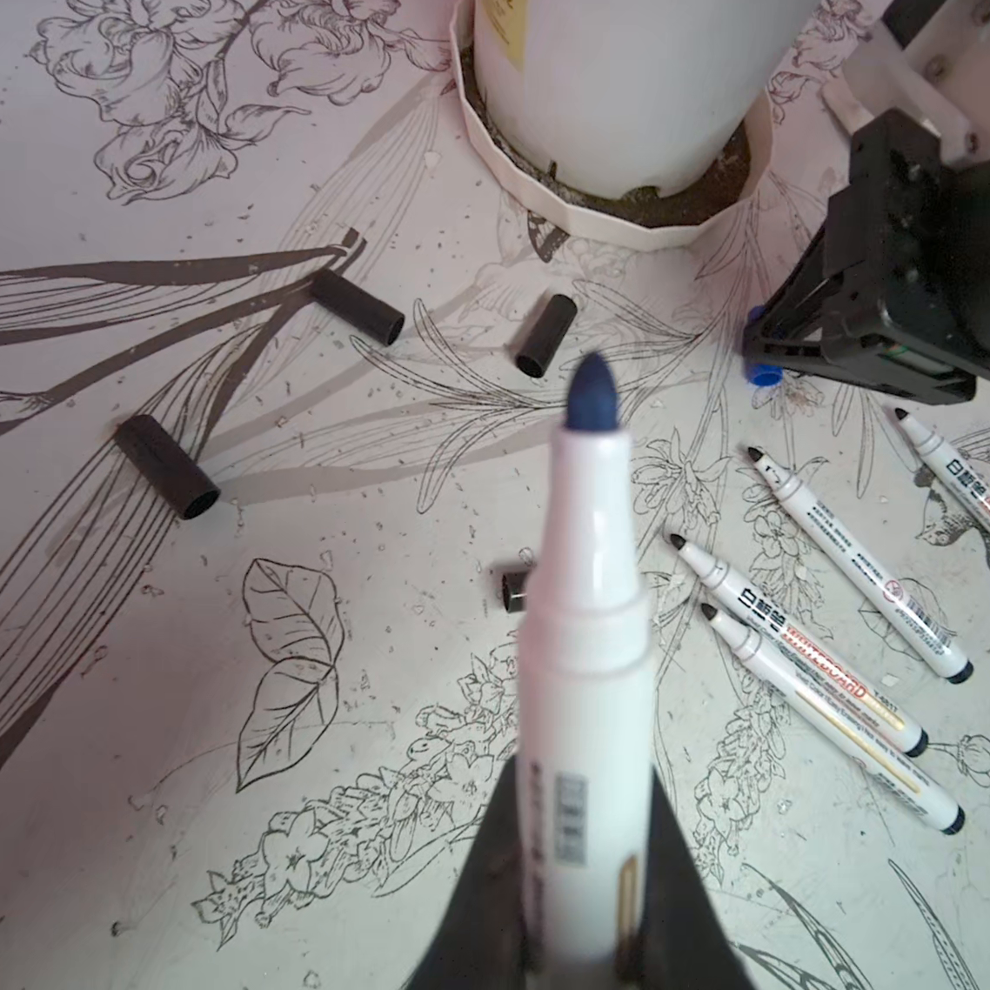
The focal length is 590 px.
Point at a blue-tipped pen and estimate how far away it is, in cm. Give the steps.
Position in the image: (587, 600)
Edge pixels: (518, 670), (653, 673)
Apparent size = sqrt((653 - 518)**2 + (673 - 670)**2) = 135 px
Physical size ~ 1.3 cm
Distance = focal length * physical size / apparent size = 590 * 1.3 / 135 = 5.7 cm
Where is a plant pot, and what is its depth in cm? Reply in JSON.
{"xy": [643, 56], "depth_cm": 21.2}
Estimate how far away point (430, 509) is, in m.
0.220
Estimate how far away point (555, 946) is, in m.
0.064
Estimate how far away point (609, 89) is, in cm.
22.8
